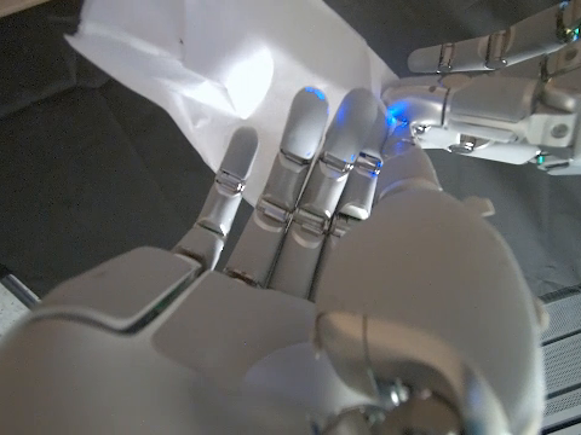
Looking through the camera, point (x=88, y=189) is about 21.0 inches away.
Looking through the camera, point (x=138, y=192) is about 21.1 inches away.
Relative to the camera, point (x=206, y=224) sits at a depth of 4.9 inches.
